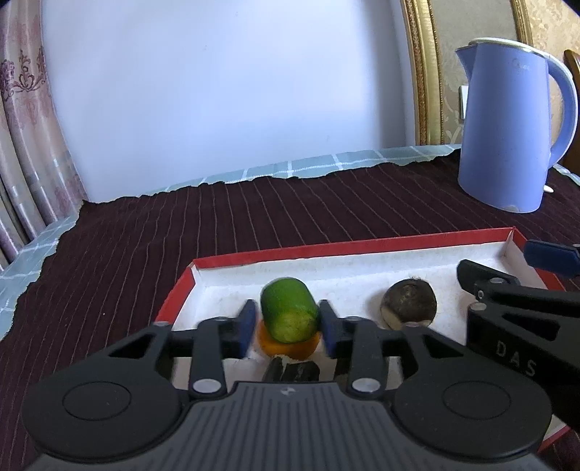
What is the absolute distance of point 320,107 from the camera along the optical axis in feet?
2.24

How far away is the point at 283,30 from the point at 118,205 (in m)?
0.61

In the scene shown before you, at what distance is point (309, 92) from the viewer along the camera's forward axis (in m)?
0.66

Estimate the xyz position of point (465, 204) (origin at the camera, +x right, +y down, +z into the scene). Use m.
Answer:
(0.242, -0.050, 0.308)

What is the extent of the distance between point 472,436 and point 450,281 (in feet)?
0.66

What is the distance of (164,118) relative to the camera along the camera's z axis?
28.56 inches

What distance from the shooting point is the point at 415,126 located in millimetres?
594

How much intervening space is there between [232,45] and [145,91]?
31.4 cm

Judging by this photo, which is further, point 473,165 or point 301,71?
point 301,71

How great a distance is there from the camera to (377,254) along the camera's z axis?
22.2 cm

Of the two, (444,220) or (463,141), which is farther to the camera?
(463,141)

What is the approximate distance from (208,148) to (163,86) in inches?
10.14

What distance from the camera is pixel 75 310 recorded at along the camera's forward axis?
10.03 inches

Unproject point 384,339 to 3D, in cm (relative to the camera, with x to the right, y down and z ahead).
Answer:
(3.5, 3.6, 9.0)

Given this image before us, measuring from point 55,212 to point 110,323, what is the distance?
37.36 inches

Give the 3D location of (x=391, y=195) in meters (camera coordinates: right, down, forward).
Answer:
(0.144, -0.063, 0.354)

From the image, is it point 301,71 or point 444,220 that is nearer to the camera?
point 444,220

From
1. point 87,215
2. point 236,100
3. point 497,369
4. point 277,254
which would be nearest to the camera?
point 497,369

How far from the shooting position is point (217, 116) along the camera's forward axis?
0.72 meters

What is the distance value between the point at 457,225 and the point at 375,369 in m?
0.28

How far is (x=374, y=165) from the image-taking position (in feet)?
1.50

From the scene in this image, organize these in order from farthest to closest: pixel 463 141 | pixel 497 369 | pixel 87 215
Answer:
pixel 87 215 → pixel 463 141 → pixel 497 369

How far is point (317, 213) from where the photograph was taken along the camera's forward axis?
1.132 feet
